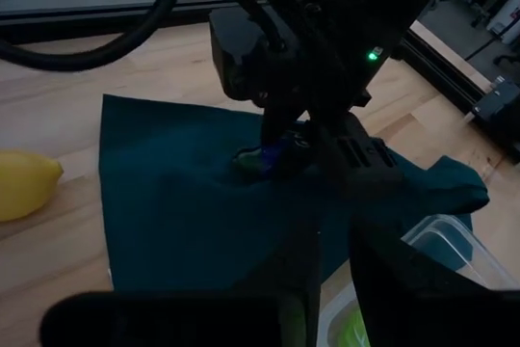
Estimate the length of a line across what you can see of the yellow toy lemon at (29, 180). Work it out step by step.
Actual span ≈ 4.0 cm
Endpoints: (29, 152), (29, 214)
Apparent span = 214 − 152 = 62 px
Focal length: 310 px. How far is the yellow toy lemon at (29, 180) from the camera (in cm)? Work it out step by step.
Distance = focal length × actual span / apparent span = 310 × 4.0 / 62 = 20.0 cm
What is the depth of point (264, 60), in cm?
16.1
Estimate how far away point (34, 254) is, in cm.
19.7
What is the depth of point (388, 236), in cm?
8.5
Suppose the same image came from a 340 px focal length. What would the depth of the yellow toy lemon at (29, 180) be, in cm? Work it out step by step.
Distance = focal length × actual span / apparent span = 340 × 4.0 / 62 = 21.9 cm
